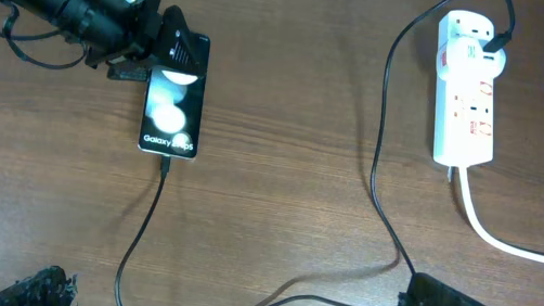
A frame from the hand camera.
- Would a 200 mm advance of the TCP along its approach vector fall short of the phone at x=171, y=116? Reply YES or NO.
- YES
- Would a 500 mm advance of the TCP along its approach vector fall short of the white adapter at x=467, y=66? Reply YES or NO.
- NO
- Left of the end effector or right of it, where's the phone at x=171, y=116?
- left
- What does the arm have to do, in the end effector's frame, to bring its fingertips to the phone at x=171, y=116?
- left by 87 mm / down by 63 mm / forward by 348 mm
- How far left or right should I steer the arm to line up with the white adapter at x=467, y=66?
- right by 270 mm
